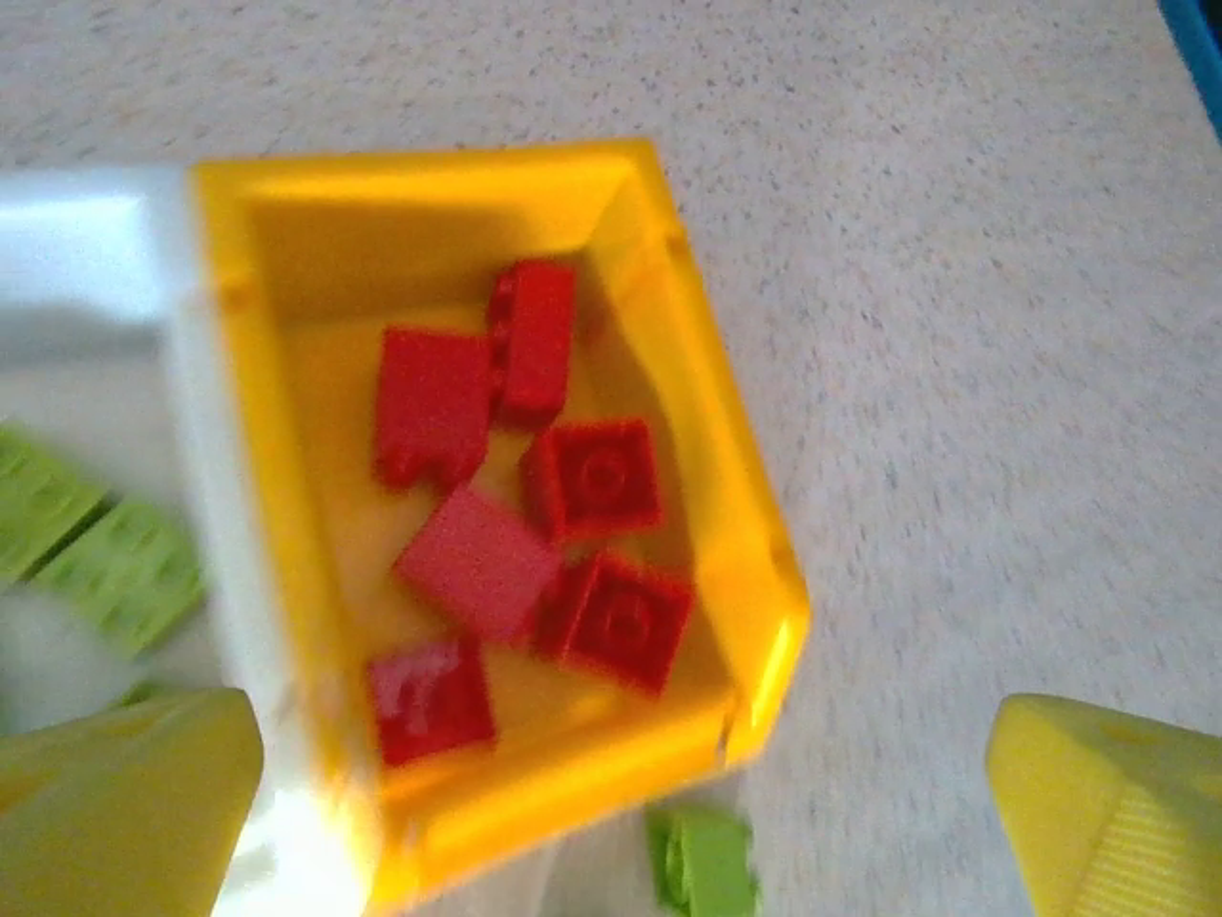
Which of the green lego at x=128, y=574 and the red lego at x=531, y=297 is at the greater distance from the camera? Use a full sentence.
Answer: Comparing the green lego at x=128, y=574 with the red lego at x=531, y=297, the object at greater depth is the red lego.
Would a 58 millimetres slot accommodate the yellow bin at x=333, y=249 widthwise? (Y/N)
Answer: N
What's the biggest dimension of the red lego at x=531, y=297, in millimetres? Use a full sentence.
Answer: Judging from the image, the red lego at x=531, y=297 is about 53 millimetres long.
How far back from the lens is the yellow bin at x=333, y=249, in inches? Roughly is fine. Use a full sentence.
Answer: The yellow bin at x=333, y=249 has a depth from the camera of 8 inches.
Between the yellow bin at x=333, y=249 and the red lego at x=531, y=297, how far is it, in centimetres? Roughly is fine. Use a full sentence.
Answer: The Euclidean distance from the red lego at x=531, y=297 to the yellow bin at x=333, y=249 measures 6 centimetres.
